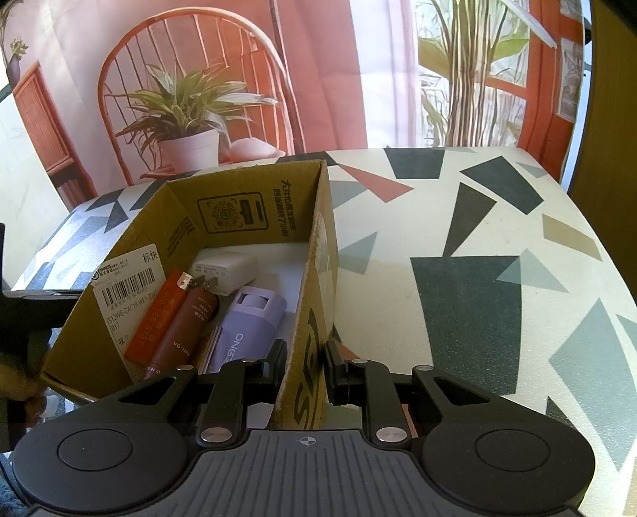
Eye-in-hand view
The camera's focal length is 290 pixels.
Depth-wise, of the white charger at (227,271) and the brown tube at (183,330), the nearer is the brown tube.
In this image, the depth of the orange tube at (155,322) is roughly twenty-two centimetres.
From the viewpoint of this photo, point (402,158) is forty-five centimetres away.
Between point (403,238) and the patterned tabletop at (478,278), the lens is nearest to the patterned tabletop at (478,278).
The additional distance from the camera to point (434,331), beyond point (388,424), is seventeen centimetres.
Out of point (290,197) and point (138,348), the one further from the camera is point (290,197).
